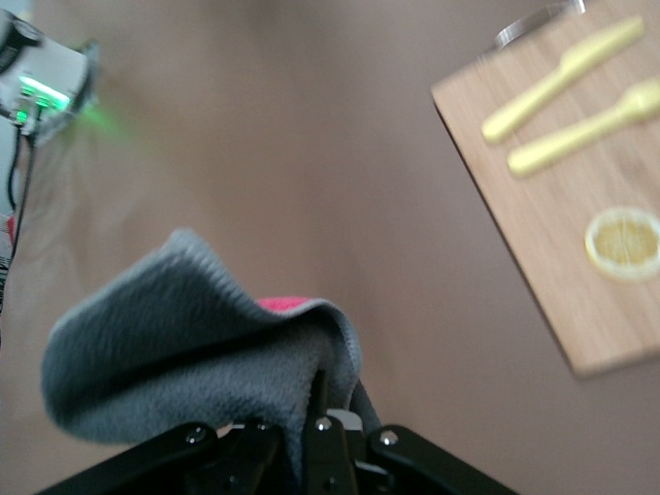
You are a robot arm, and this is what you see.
<question>please estimate depth for the point at (291, 166)</question>
<answer>The depth is 54.4 cm.</answer>
<question>Of the two, the point at (258, 223) and the point at (458, 258), which one is farther back?</question>
<answer>Farther: the point at (258, 223)</answer>
<question>camera to the point at (298, 104) distance pls</question>
<answer>The depth is 56.8 cm.</answer>
<question>Tell which is farther away: the point at (490, 41) or the point at (540, 286).</question>
<answer>The farther one is the point at (490, 41).</answer>
<question>Guess how far the point at (169, 77) is from the lens.</question>
<answer>It's about 72.5 cm away.</answer>
